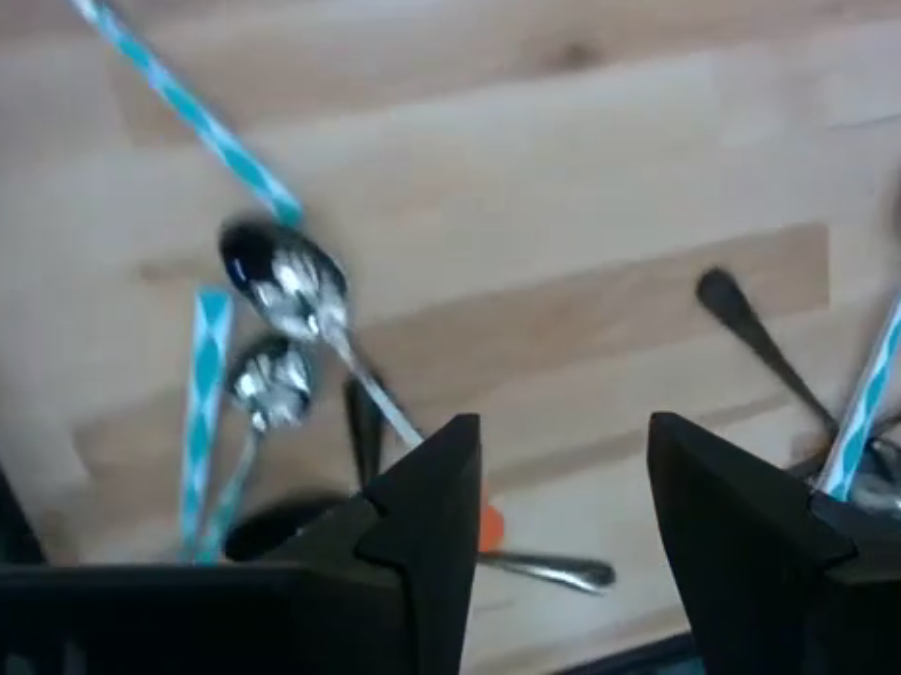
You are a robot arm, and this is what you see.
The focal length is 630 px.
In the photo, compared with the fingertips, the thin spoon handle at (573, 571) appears lower.
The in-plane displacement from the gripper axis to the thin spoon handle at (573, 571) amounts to 2.5 cm to the right and 18.5 cm down.
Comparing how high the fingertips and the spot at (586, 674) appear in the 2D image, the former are higher.
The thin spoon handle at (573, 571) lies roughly 26.1 cm from the fingertips.
